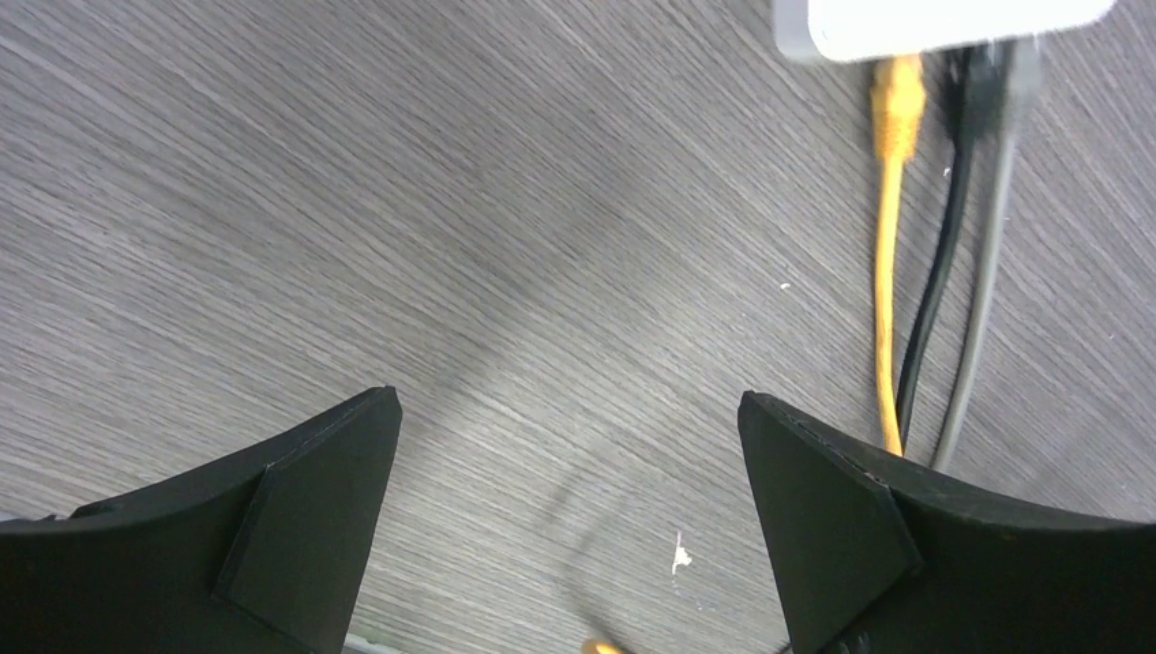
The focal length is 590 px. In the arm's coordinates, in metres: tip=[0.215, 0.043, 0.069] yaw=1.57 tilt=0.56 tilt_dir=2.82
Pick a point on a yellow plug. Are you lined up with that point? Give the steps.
Yellow plug: at (896, 102)
Where the gripper would land: (533, 322)
Gap right in the image ≈ 0.127 m
Gap up in the image ≈ 0.073 m
Image right, in the arm's axes = (cos(yaw), sin(yaw)) = (cos(1.57), sin(1.57)) = (0.001, 1.000)
Image up, in the arm's axes = (-sin(yaw), cos(yaw)) = (-1.000, 0.001)
Move = gap right · image right + gap up · image up = 0.127 · (0.001, 1.000) + 0.073 · (-1.000, 0.001) = (-0.073, 0.127) m
Goal = tip + move = (0.215, 0.043) + (-0.073, 0.127) = (0.142, 0.170) m
Distance to move = √((-0.073)² + 0.127²) = 0.146 m
Lined up (within 0.02 m)? 0.146 ≥ 0.02, so no
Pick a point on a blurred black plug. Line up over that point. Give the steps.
Blurred black plug: at (972, 96)
Where the gripper would land: (533, 322)
Gap right in the image ≈ 0.158 m
Gap up in the image ≈ 0.076 m
Image right, in the arm's axes = (cos(yaw), sin(yaw)) = (cos(1.57), sin(1.57)) = (0.001, 1.000)
Image up, in the arm's axes = (-sin(yaw), cos(yaw)) = (-1.000, 0.001)
Move = gap right · image right + gap up · image up = 0.158 · (0.001, 1.000) + 0.076 · (-1.000, 0.001) = (-0.076, 0.158) m
Goal = tip + move = (0.215, 0.043) + (-0.076, 0.158) = (0.139, 0.201) m
Distance to move = √((-0.076)² + 0.158²) = 0.175 m
Lined up already (within 0.02 m)? 0.175 ≥ 0.02, so no
